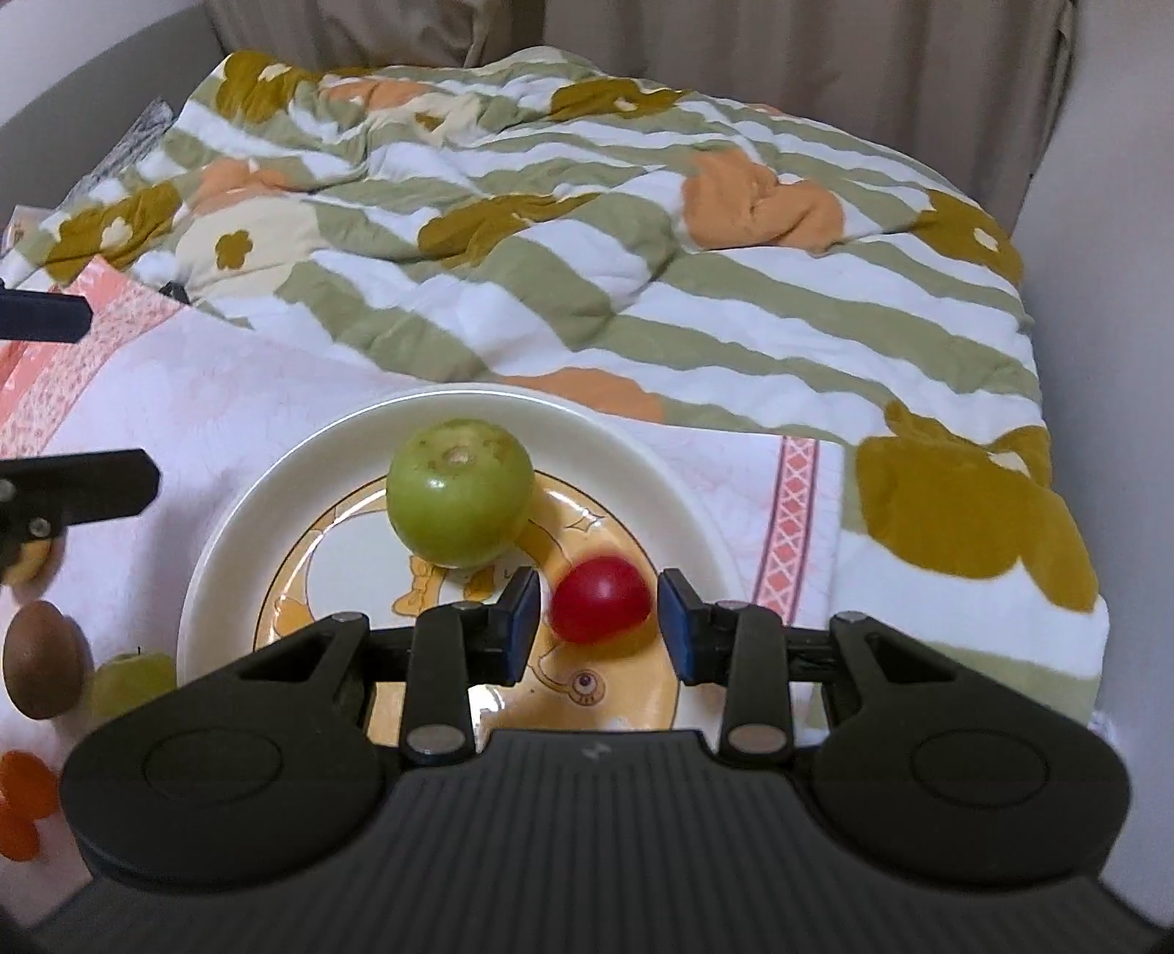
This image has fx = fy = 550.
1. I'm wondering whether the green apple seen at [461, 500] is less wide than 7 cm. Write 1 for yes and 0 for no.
1
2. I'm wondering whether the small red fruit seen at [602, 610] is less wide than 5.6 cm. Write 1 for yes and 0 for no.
1
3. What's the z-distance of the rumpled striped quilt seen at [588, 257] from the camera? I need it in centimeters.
55 cm
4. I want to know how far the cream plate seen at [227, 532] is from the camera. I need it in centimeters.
18 cm
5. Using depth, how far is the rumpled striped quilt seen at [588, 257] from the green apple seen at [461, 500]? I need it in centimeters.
44 cm
